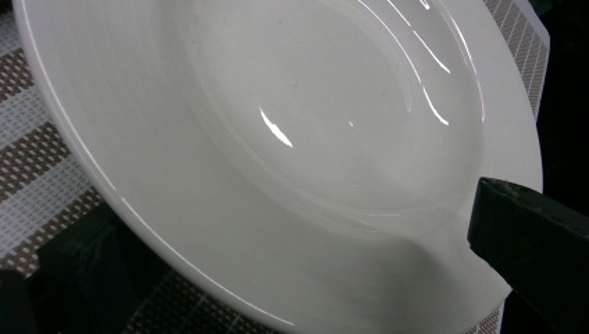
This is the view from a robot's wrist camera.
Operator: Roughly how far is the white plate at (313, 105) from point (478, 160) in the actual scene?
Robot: It's about 7.8 cm.
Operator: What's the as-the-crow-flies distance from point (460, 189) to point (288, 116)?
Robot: approx 7.6 cm
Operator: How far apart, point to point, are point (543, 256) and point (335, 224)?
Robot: They're about 5.2 cm apart.
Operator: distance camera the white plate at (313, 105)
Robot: 13.1 cm or so.
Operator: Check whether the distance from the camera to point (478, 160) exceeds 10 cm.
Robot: Yes.
